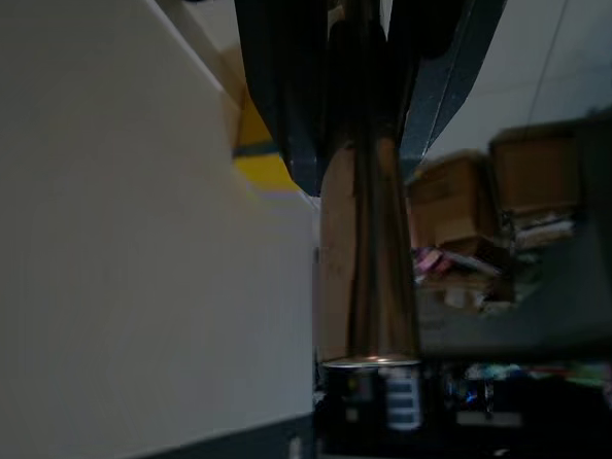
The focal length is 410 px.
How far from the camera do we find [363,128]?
0.238ft

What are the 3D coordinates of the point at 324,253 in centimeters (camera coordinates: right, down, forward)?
(0.3, 0.4, 6.9)

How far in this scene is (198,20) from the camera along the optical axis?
92.7 centimetres

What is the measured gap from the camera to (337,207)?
68 mm

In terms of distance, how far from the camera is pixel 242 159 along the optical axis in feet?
3.418

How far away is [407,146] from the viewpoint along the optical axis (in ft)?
0.254

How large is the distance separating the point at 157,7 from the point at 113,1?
0.091 meters

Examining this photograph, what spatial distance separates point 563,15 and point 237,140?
824 mm

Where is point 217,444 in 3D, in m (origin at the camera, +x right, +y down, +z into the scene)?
(-0.192, 0.468, 0.872)

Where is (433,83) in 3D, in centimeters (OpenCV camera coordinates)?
(2.2, -2.5, 6.9)

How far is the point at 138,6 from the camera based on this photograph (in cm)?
82.2

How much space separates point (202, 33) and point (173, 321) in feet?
2.156

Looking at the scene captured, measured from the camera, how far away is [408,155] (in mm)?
79

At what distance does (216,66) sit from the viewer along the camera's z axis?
1.003 metres

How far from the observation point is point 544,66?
1.062 meters

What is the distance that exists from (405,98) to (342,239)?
0.028 metres
